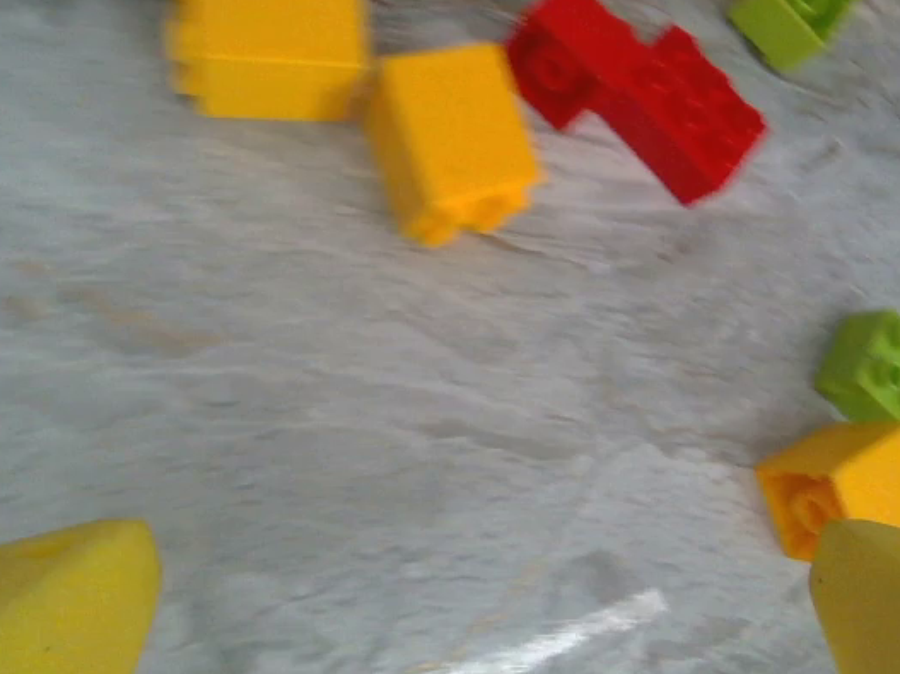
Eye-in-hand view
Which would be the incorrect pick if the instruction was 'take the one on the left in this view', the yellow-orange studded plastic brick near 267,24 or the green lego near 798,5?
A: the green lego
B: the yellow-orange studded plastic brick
A: the green lego
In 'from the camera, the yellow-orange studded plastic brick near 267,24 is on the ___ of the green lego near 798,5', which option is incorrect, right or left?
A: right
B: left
A: right
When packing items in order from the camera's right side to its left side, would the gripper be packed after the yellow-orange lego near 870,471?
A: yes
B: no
A: yes
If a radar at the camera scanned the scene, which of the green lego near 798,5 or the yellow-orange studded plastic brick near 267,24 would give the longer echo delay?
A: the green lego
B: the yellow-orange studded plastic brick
A: the green lego
